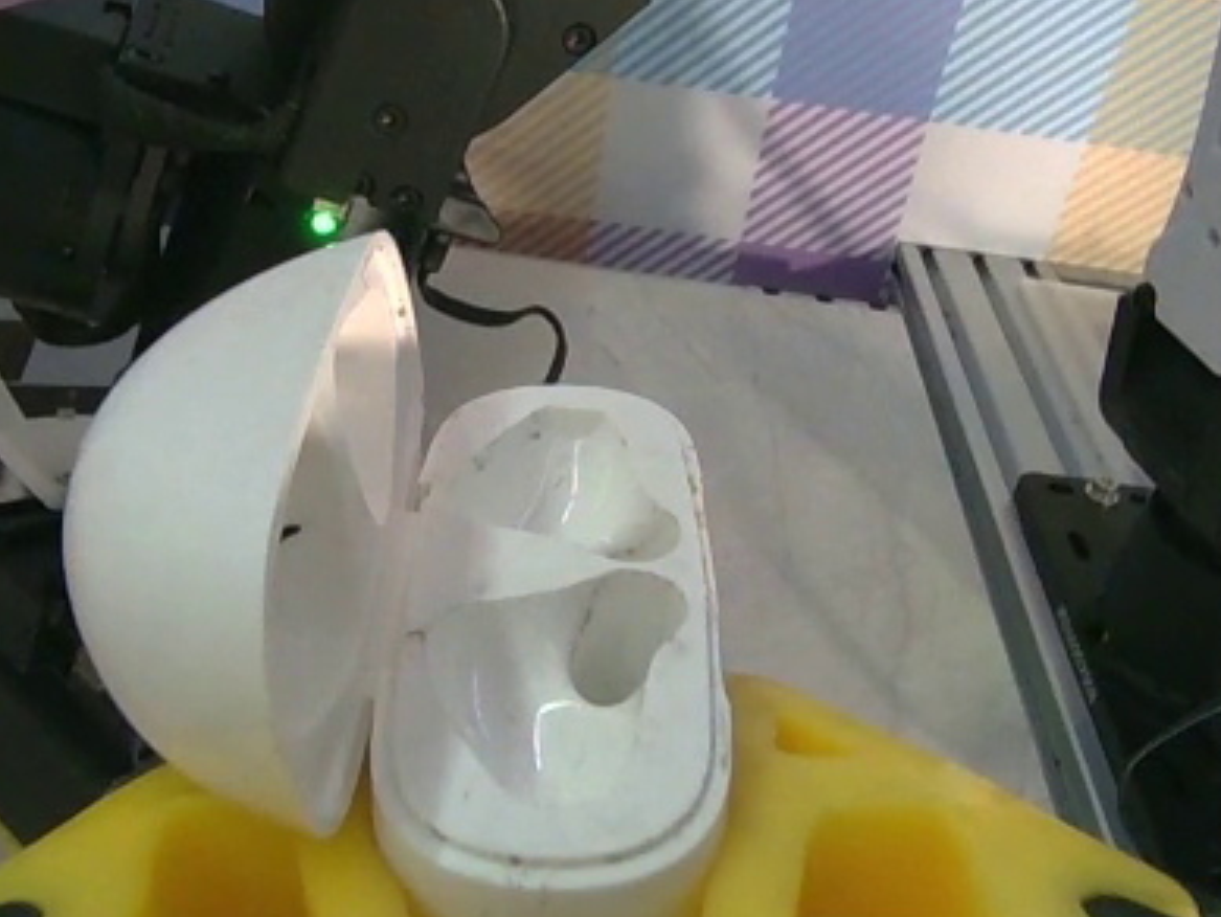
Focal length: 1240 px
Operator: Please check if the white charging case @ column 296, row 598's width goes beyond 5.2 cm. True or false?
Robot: False
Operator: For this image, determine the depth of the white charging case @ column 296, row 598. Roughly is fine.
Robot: 7 cm
